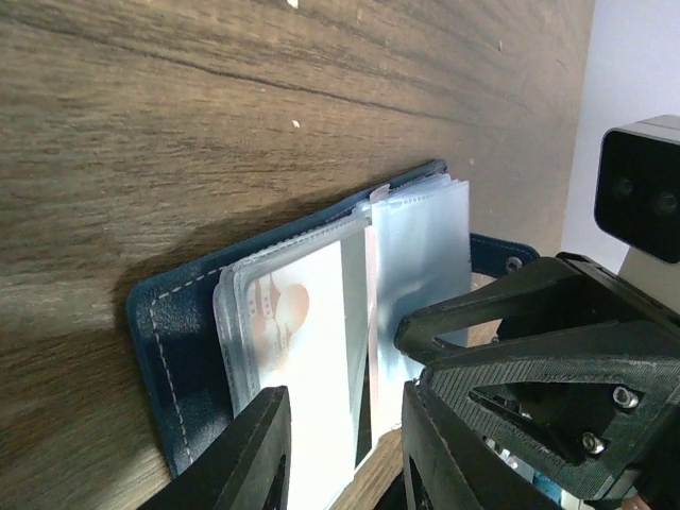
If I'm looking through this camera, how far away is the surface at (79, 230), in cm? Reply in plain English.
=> From where the picture was taken, the surface at (79, 230) is about 7.1 centimeters away.
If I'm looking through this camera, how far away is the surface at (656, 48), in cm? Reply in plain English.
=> From where the picture was taken, the surface at (656, 48) is about 57.4 centimeters away.
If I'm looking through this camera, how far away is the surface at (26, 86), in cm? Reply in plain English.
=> From where the picture was taken, the surface at (26, 86) is about 6.2 centimeters away.
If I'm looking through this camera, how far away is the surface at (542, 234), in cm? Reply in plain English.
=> From where the picture was taken, the surface at (542, 234) is about 48.8 centimeters away.
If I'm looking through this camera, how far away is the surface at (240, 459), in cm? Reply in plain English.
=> From where the picture was taken, the surface at (240, 459) is about 6.1 centimeters away.
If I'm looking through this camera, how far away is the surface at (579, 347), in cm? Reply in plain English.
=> From where the picture was taken, the surface at (579, 347) is about 12.8 centimeters away.
